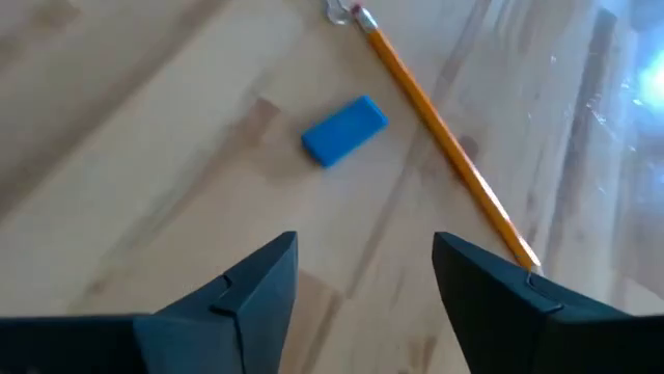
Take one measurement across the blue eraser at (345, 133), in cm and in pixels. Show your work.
True size ~ 2.0 cm
Edges: (332, 114), (356, 147)
Size in pixels = sqrt((356 - 332)**2 + (147 - 114)**2) = 41 px
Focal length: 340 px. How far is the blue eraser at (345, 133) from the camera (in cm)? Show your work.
Depth = focal length * true size / size in pixels = 340 * 2.0 / 41 = 16.6 cm
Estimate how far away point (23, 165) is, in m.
0.12
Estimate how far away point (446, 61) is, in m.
0.21
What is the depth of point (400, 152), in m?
0.18
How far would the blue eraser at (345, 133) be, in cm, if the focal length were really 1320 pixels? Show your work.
Depth = focal length * true size / size in pixels = 1320 * 2.0 / 41 = 64.4 cm
